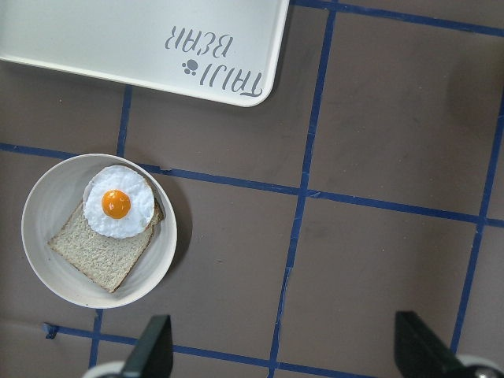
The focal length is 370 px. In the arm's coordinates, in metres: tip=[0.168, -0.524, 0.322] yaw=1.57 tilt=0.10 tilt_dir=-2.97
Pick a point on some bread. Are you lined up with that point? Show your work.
Bread: pixel (105, 259)
Where the gripper would land: (268, 229)
Gap right in the picture ≈ -0.211 m
Gap up in the picture ≈ -0.033 m
Picture right, in the arm's axes = (cos(yaw), sin(yaw)) = (cos(1.57), sin(1.57)) = (0.001, 1.000)
Picture up, in the arm's axes = (-sin(yaw), cos(yaw)) = (-1.000, 0.001)
Move = gap right × picture right + gap up × picture up = -0.211 × (0.001, 1.000) + (-0.033) × (-1.000, 0.001) = (0.033, -0.211) m
Target = tip + move = (0.168, -0.524) + (0.033, -0.211) = (0.201, -0.735) m
Distance to move = √(0.033² + (-0.211)²) = 0.214 m
Lined up (within 0.02 m)? 0.214 ≥ 0.02, so no
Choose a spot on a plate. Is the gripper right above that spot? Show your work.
Plate: pixel (55, 196)
Where the gripper would land: (268, 229)
Gap right in the picture ≈ -0.276 m
Gap up in the picture ≈ 0.050 m
Picture right, in the arm's axes = (cos(yaw), sin(yaw)) = (cos(1.57), sin(1.57)) = (0.001, 1.000)
Picture up, in the arm's axes = (-sin(yaw), cos(yaw)) = (-1.000, 0.001)
Move = gap right × picture right + gap up × picture up = -0.276 × (0.001, 1.000) + 0.050 × (-1.000, 0.001) = (-0.050, -0.276) m
Target = tip + move = (0.168, -0.524) + (-0.050, -0.276) = (0.118, -0.800) m
Distance to move = √((-0.050)² + (-0.276)²) = 0.280 m
Lined up (within 0.02 m)? 0.280 ≥ 0.02, so no
